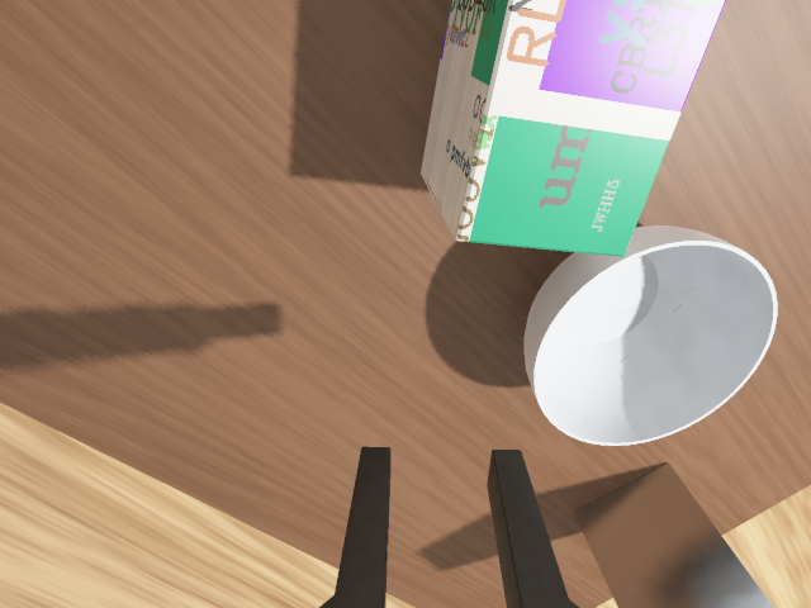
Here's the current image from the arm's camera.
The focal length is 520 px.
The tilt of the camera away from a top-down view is 32°.
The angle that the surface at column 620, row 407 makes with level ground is 72°.
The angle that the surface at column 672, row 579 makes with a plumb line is 0°.
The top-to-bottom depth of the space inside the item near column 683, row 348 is 4 cm.
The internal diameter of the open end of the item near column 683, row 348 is 8 cm.
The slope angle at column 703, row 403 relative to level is 88°.
